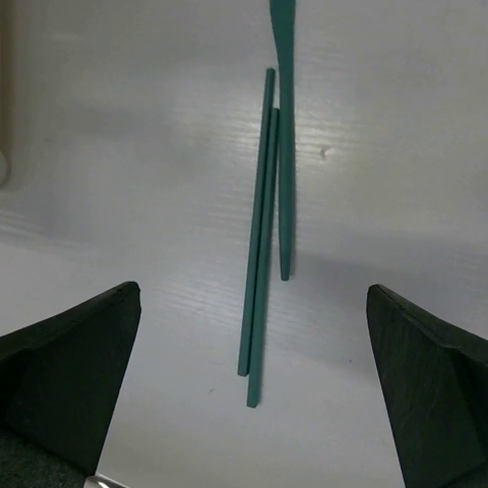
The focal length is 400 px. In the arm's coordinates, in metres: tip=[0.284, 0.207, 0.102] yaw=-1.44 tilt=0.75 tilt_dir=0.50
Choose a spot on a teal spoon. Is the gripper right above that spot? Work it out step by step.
Teal spoon: at (280, 19)
Going straight down, the gripper lands at: (308, 247)
Gap right in the image ≈ -0.018 m
Gap up in the image ≈ 0.125 m
Image right, in the arm's axes = (cos(yaw), sin(yaw)) = (cos(-1.44), sin(-1.44)) = (0.130, -0.991)
Image up, in the arm's axes = (-sin(yaw), cos(yaw)) = (0.991, 0.130)
Move = gap right * image right + gap up * image up = -0.018 * (0.130, -0.991) + 0.125 * (0.991, 0.130) = (0.122, 0.034) m
New position = tip + move = (0.284, 0.207) + (0.122, 0.034) = (0.406, 0.241) m
Length of the move = sqrt(0.122^2 + 0.034^2) = 0.127 m
Lined up (within 0.02 m)? 0.127 >= 0.02, so no
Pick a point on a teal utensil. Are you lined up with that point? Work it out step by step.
Teal utensil: at (272, 142)
Going straight down, the gripper lands at: (308, 247)
Gap right in the image ≈ -0.021 m
Gap up in the image ≈ 0.060 m
Image right, in the arm's axes = (cos(yaw), sin(yaw)) = (cos(-1.44), sin(-1.44)) = (0.130, -0.991)
Image up, in the arm's axes = (-sin(yaw), cos(yaw)) = (0.991, 0.130)
Move = gap right * image right + gap up * image up = -0.021 * (0.130, -0.991) + 0.060 * (0.991, 0.130) = (0.057, 0.029) m
New position = tip + move = (0.284, 0.207) + (0.057, 0.029) = (0.341, 0.236) m
Length of the move = sqrt(0.057^2 + 0.029^2) = 0.064 m
Lined up (within 0.02 m)? 0.064 >= 0.02, so no
